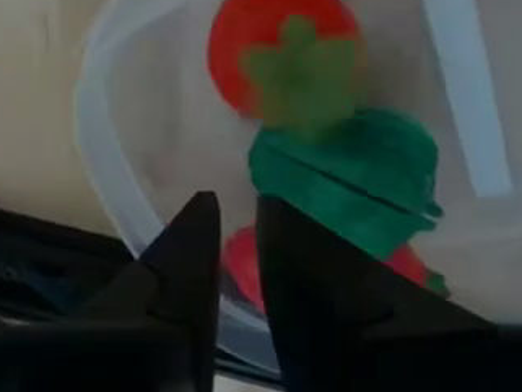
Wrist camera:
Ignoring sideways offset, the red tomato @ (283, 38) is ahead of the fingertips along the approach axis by 1.7 inches.
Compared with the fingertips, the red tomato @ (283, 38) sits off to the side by 0.6 inches right.
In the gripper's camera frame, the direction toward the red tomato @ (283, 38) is up.
